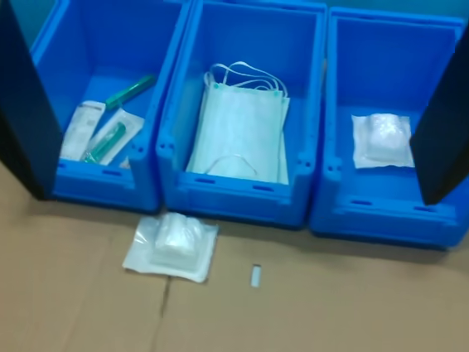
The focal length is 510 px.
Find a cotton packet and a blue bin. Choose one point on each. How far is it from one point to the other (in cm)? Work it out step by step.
Cotton packet: pixel (380, 134), depth ≈ 59.2 cm
Blue bin: pixel (278, 37), depth ≈ 61.7 cm
Gap in the image plane ≈ 16.6 cm
Depth gap = 61.7 - 59.2 = 2.5 cm
Distance = √(gap in the image plane² + depth gap²) = √(16.6² + 2.5²) = 16.8 cm
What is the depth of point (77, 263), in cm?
52.1
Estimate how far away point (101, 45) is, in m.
0.67
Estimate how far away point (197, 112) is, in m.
0.63
